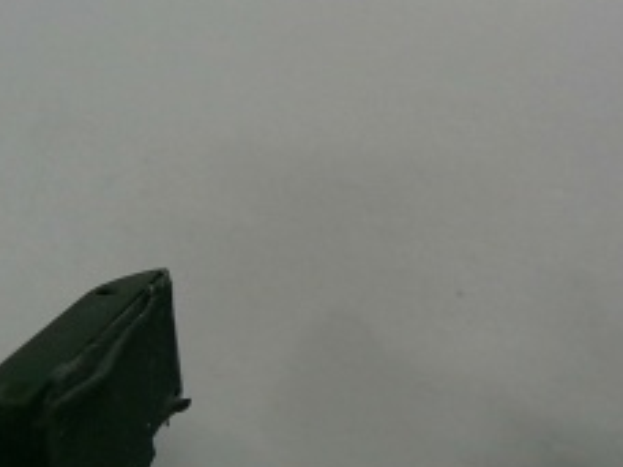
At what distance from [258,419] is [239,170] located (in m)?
0.070

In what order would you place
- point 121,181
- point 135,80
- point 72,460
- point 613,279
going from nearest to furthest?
point 72,460 → point 613,279 → point 121,181 → point 135,80

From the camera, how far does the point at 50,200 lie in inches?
6.44

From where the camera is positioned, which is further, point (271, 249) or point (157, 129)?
point (157, 129)

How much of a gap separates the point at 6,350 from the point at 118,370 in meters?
0.077

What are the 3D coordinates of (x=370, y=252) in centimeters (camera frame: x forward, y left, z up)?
(14.9, -1.5, -0.5)

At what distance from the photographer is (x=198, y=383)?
5.20 inches

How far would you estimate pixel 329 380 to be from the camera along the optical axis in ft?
0.428

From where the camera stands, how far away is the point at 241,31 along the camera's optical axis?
0.202 meters

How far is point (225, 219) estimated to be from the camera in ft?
0.516

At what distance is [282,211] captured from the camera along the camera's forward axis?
158 mm

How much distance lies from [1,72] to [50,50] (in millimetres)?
16

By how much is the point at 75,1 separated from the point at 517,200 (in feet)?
0.535

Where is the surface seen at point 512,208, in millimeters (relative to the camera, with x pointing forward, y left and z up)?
(155, -54, 7)

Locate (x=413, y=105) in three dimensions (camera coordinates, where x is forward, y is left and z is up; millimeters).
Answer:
(179, -31, 39)

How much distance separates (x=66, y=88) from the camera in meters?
0.188

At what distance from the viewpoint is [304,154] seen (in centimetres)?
16.9

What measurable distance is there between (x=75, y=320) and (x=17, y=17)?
0.168 metres

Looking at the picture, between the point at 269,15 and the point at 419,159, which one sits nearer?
the point at 419,159

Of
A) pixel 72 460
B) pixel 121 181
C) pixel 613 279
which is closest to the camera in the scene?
pixel 72 460

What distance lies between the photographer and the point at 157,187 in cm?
16.5

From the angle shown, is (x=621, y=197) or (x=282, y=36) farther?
(x=282, y=36)
